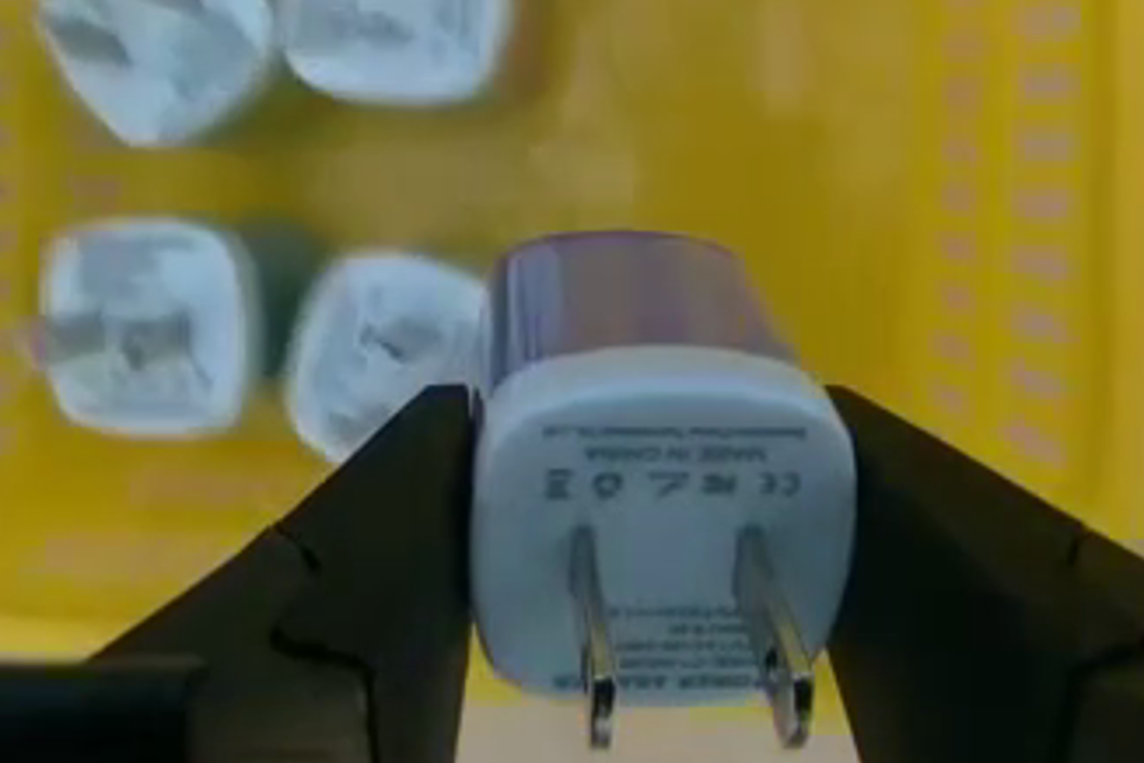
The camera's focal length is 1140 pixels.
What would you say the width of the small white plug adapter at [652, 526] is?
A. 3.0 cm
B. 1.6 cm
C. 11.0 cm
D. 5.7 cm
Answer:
A. 3.0 cm
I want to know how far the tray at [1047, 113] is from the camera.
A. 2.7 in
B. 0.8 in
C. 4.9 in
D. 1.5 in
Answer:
C. 4.9 in
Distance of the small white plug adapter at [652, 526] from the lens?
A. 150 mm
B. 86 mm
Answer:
B. 86 mm
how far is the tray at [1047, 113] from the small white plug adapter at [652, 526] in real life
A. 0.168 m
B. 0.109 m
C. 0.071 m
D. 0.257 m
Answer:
C. 0.071 m
